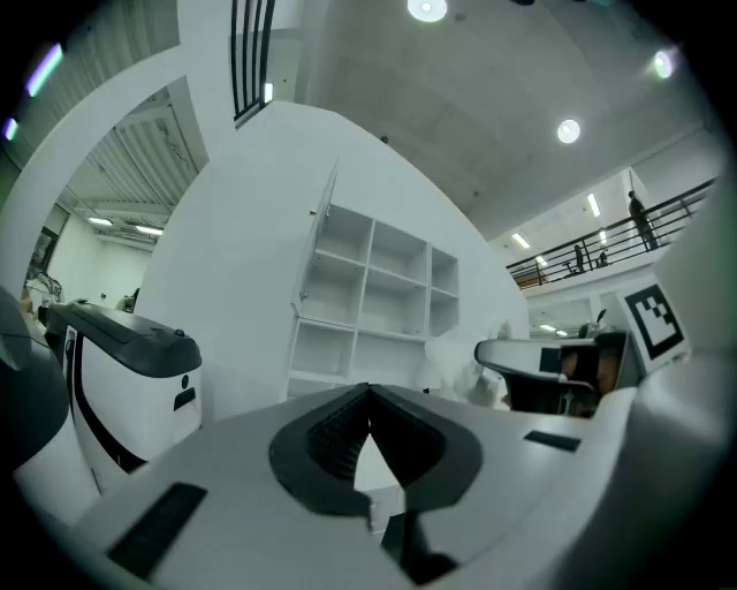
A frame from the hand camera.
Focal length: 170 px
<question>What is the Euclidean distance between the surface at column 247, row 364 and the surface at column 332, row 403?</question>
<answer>Approximately 1.050m.</answer>
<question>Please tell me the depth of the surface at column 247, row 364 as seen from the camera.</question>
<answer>The camera is 0.824m from the surface at column 247, row 364.</answer>
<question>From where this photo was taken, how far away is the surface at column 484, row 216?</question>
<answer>3.921m from the camera.</answer>
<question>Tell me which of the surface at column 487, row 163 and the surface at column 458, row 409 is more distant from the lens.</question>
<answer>The surface at column 487, row 163 sits farther back.</answer>
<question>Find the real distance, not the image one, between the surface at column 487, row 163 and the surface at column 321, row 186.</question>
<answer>~4.529m</answer>
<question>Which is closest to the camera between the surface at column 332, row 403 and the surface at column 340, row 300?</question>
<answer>the surface at column 332, row 403</answer>
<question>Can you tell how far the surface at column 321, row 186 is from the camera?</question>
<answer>Maybe 1.225m.</answer>
